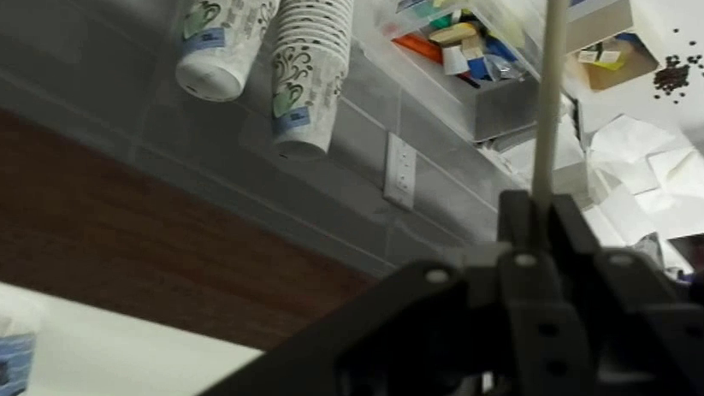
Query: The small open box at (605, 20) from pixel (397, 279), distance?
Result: 944 mm
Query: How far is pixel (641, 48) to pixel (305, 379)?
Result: About 1035 mm apart.
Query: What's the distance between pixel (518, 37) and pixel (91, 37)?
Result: Roughly 642 mm in a straight line.
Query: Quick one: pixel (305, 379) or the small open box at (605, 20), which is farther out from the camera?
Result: The small open box at (605, 20) is farther.
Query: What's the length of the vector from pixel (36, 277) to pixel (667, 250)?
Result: It's about 1873 mm.
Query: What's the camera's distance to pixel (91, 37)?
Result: Roughly 626 mm from the viewpoint.
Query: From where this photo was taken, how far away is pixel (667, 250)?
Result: Estimated at 1777 mm.
